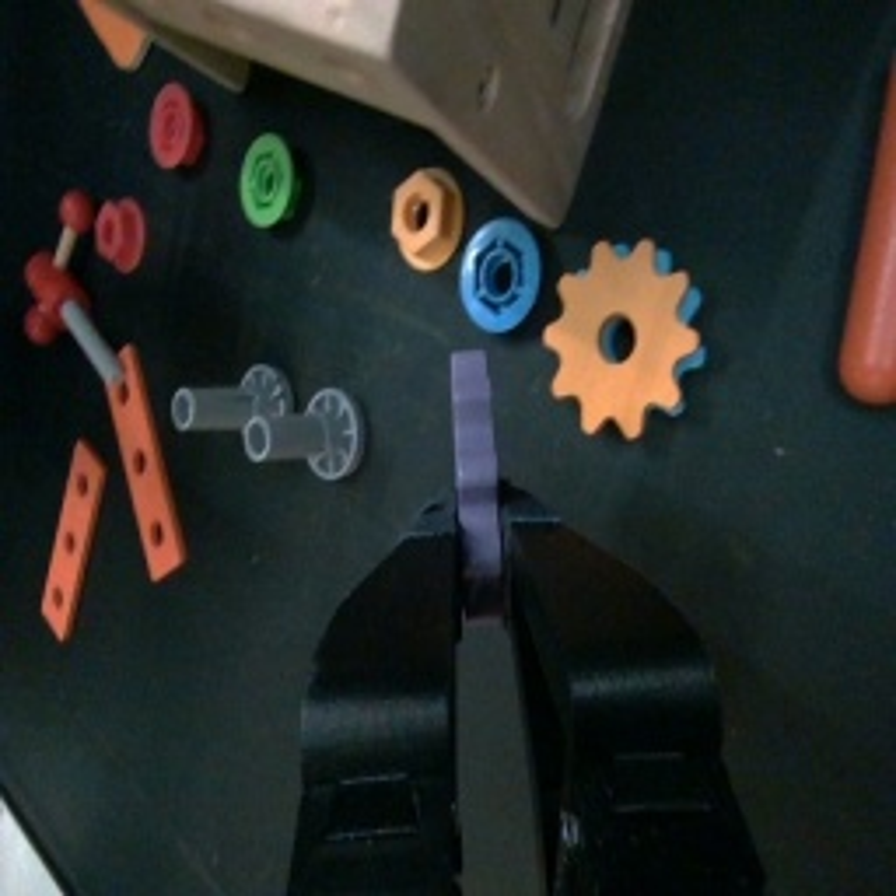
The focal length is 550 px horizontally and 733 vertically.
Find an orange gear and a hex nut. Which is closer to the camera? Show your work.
Orange gear: at (631, 295), depth: about 18.8 cm
Hex nut: at (428, 211), depth: about 24.1 cm
Depths: 18.8 < 24.1
Closer: orange gear
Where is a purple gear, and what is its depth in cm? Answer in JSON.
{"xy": [477, 407], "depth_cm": 12.0}
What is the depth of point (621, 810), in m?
0.067
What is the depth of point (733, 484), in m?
0.190
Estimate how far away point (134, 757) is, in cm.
35.1
